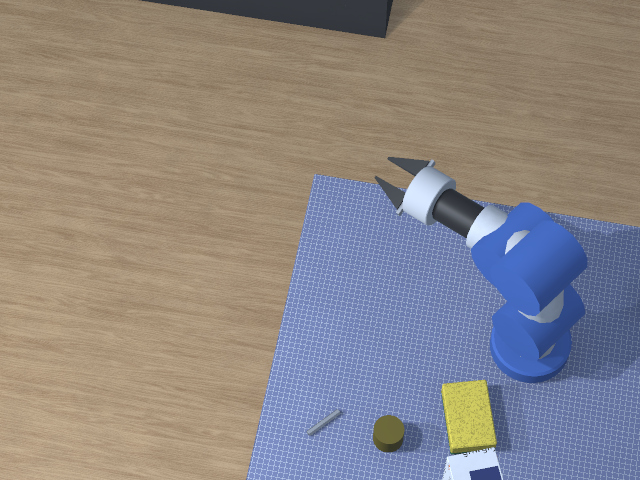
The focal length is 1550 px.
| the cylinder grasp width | 5 centimetres |
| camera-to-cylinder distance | 238 centimetres |
